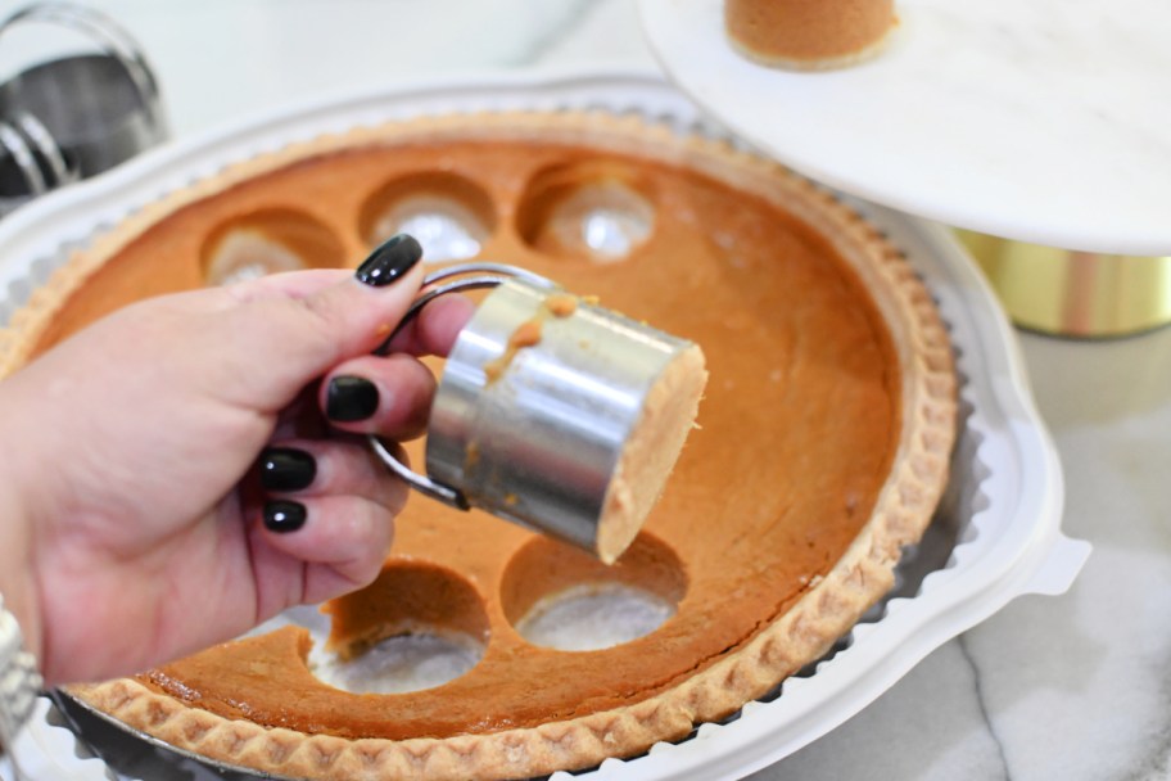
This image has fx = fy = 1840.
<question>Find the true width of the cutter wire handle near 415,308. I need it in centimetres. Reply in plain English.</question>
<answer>Approximately 5.7 cm.</answer>
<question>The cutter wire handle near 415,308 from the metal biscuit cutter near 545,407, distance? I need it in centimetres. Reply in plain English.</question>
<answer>6.2 cm or so.</answer>
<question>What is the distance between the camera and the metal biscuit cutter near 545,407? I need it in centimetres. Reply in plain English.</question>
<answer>Somewhere near 42.3 cm.</answer>
